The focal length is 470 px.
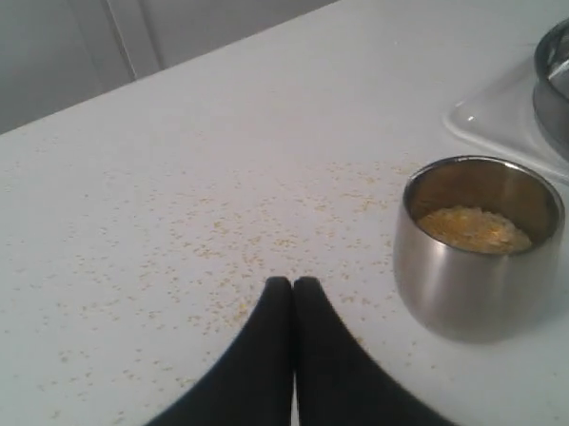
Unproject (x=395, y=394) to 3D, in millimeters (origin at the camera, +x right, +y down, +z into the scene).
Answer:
(16, 26, 71)

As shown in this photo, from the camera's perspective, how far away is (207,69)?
53.8cm

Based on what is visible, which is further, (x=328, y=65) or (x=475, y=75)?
(x=328, y=65)

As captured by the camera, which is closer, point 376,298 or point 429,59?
point 376,298

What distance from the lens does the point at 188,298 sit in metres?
0.291

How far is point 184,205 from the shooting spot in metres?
0.358

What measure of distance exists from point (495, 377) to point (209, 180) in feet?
0.793

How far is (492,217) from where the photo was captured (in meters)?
0.244

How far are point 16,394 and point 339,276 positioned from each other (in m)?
0.188

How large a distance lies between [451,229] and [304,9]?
100.2cm

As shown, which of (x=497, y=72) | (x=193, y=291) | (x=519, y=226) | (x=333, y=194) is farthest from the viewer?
(x=497, y=72)

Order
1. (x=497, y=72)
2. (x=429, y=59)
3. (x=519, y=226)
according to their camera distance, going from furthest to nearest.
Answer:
(x=429, y=59), (x=497, y=72), (x=519, y=226)

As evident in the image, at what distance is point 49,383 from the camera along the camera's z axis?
26.2 centimetres

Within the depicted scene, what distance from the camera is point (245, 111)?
453 mm

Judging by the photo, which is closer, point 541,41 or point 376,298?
point 376,298

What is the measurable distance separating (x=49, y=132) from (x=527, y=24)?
519 mm

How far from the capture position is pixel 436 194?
24.4cm

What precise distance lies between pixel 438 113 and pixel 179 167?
227 millimetres

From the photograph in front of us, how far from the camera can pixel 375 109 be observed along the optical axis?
0.419 metres

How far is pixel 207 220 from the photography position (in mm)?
341

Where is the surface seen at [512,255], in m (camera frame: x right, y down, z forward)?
(0.089, 0.016, 0.186)

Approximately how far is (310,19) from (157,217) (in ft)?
1.282

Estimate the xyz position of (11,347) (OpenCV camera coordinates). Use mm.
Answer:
(-161, 79, 284)
